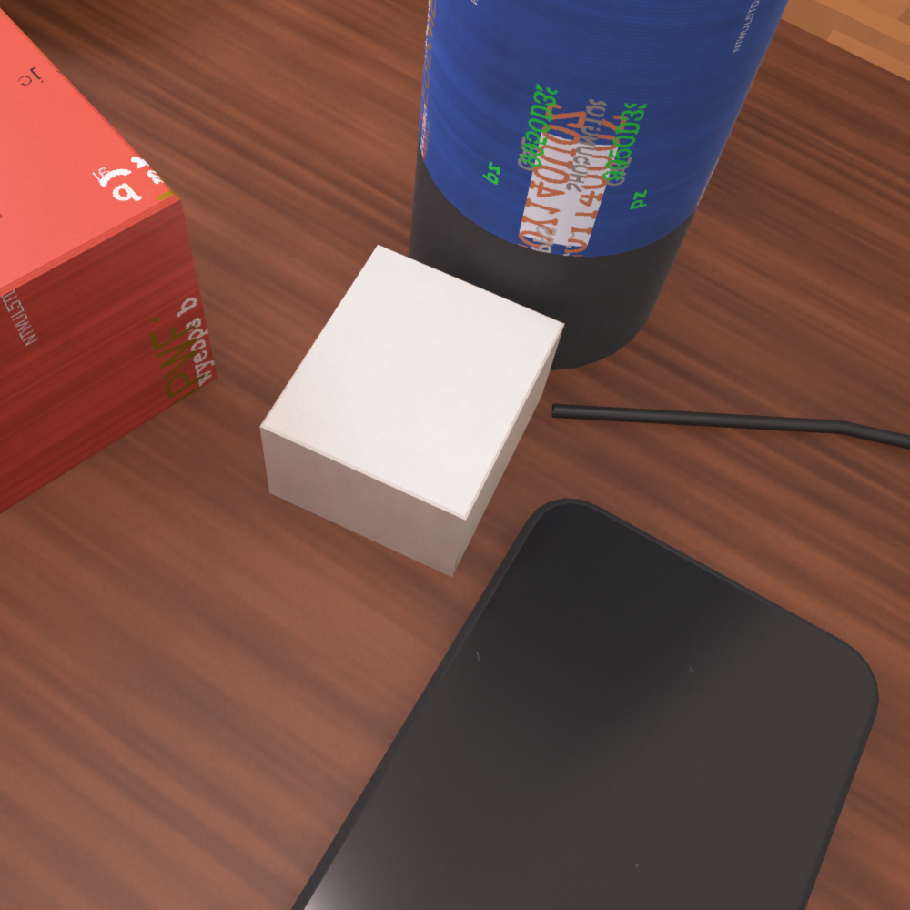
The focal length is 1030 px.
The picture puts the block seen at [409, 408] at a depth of nineteen centimetres.
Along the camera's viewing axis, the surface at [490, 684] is nineteen centimetres out.
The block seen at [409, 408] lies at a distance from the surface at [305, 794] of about seven centimetres.
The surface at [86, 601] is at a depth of twenty centimetres.
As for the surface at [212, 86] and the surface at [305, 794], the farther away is the surface at [212, 86].
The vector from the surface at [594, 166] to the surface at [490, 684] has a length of nine centimetres.
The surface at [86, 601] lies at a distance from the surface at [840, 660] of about fourteen centimetres.
